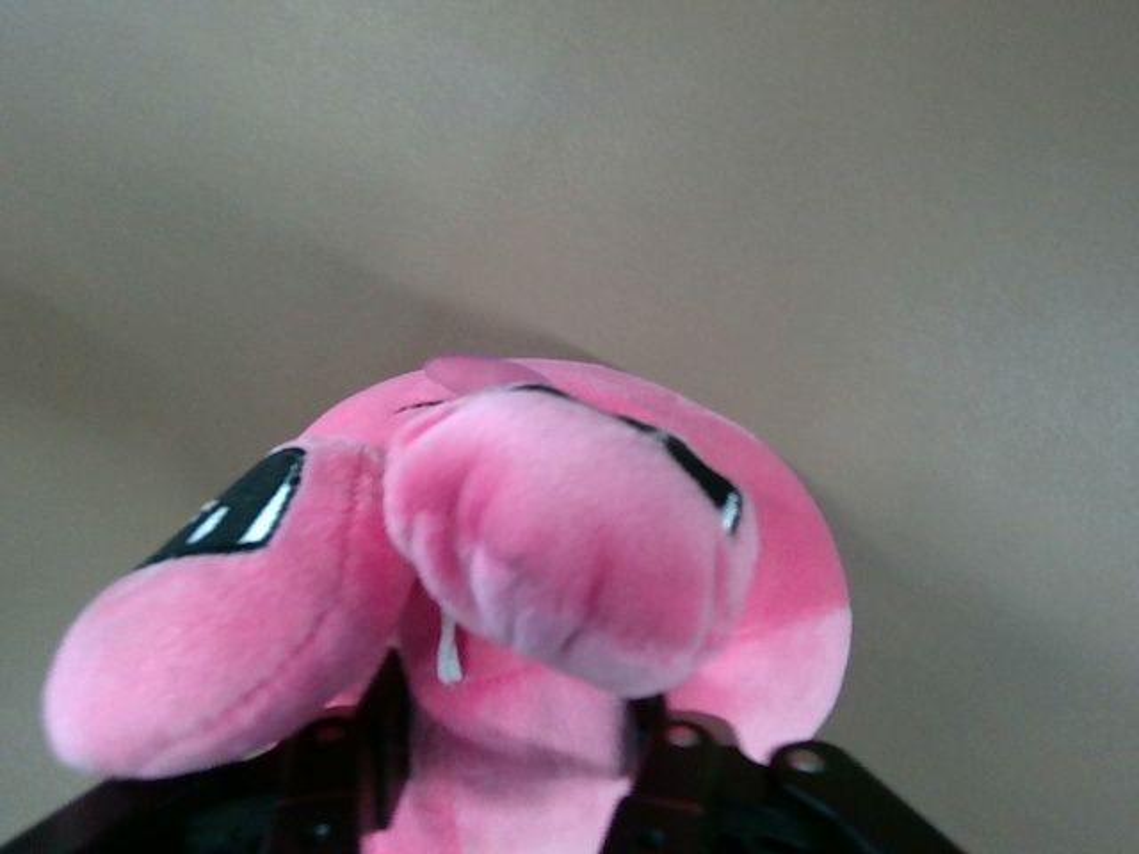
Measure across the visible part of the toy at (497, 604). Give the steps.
Physical span ≈ 18.4 cm
Edge pixels: (89, 604), (846, 604)
Span in pixels = 846 − 89 = 757 px
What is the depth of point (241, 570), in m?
0.118
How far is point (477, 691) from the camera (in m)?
0.134
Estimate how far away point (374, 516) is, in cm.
13.4
